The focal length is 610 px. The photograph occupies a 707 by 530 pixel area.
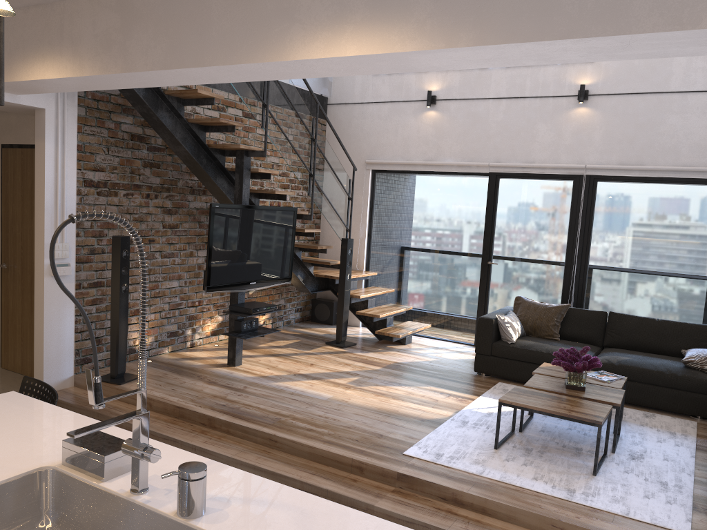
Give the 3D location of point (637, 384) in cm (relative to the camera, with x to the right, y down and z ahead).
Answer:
(243, 94, 523)

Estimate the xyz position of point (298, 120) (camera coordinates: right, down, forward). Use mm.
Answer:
(-529, -1484, 5895)

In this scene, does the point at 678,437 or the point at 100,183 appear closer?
the point at 678,437

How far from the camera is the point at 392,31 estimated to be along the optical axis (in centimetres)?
257

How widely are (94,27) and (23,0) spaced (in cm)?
57

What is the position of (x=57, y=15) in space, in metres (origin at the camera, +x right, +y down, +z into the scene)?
(-1.77, -1.55, 3.66)

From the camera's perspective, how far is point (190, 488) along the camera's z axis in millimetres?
1636

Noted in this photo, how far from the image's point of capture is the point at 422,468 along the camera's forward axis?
12.3ft

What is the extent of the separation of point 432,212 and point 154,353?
142 inches

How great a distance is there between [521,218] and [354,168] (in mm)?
1974

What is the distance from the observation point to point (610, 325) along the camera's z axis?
236 inches

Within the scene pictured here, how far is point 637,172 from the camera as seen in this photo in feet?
20.4

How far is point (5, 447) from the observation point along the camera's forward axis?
202 cm

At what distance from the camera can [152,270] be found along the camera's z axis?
5778 mm

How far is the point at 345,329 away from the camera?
22.6 feet

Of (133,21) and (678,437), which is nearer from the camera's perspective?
(133,21)

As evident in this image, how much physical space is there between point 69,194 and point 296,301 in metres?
3.49

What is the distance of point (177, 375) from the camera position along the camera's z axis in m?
5.36

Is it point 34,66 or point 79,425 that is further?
point 34,66

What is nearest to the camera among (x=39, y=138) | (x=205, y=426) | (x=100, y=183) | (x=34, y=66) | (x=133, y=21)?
(x=133, y=21)

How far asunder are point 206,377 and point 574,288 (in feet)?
13.1

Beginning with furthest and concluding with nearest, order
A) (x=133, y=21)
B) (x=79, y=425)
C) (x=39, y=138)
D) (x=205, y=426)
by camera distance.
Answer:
(x=39, y=138) > (x=205, y=426) > (x=133, y=21) > (x=79, y=425)

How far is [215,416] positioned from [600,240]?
14.5ft
